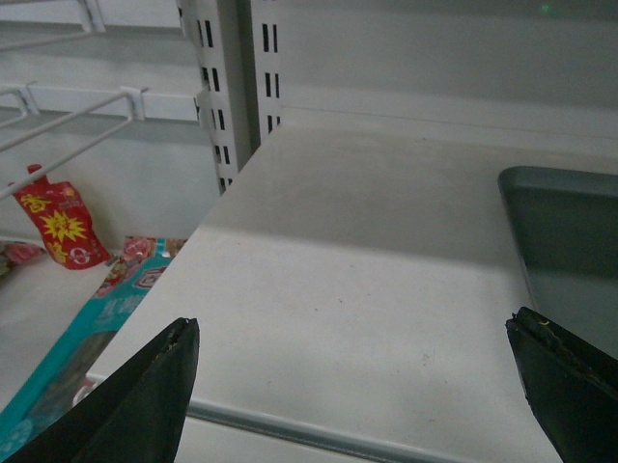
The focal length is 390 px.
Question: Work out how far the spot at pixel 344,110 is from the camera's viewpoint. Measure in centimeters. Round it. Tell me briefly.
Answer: Looking through the camera, the spot at pixel 344,110 is about 45 centimeters away.

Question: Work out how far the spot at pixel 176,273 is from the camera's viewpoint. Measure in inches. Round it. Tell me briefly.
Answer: The spot at pixel 176,273 lies at roughly 11 inches from the camera.

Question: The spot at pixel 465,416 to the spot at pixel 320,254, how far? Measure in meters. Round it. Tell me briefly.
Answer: Straight-line distance, the spot at pixel 465,416 to the spot at pixel 320,254: 0.14 meters.

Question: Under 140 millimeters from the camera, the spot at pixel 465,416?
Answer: No.

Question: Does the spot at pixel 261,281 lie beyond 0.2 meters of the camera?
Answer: Yes.

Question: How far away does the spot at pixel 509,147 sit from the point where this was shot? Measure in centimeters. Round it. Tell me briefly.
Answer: From the lens, the spot at pixel 509,147 is about 43 centimeters away.

